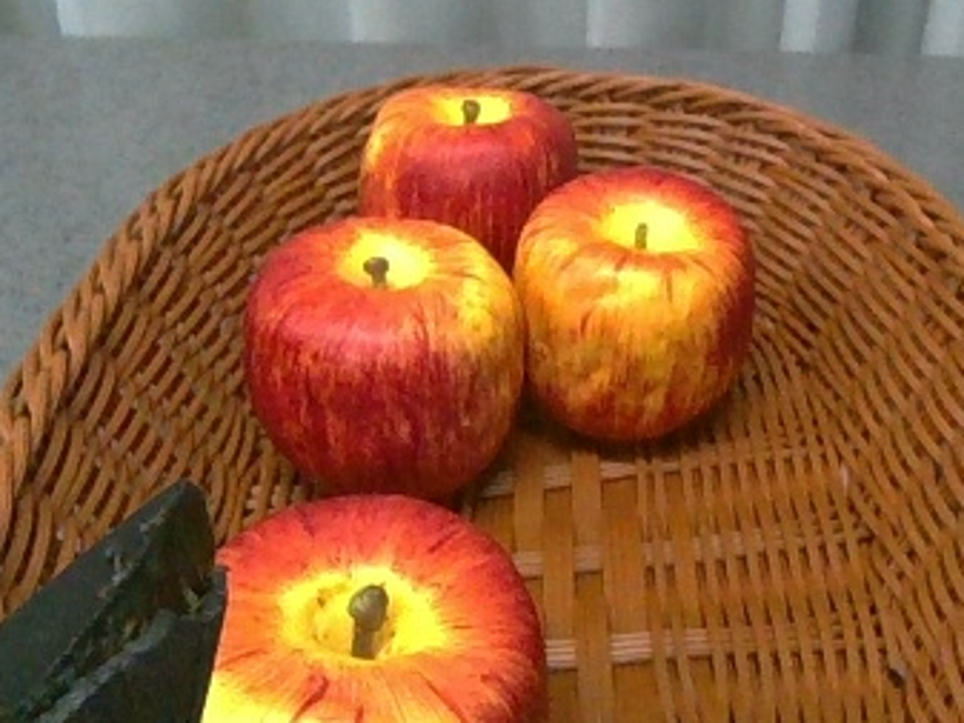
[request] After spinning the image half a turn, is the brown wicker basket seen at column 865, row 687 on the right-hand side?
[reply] No.
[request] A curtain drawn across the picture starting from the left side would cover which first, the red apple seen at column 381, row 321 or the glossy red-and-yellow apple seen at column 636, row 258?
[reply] The red apple.
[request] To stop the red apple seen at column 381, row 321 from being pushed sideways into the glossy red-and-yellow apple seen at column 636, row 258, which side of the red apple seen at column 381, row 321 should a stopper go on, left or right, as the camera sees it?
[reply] Right.
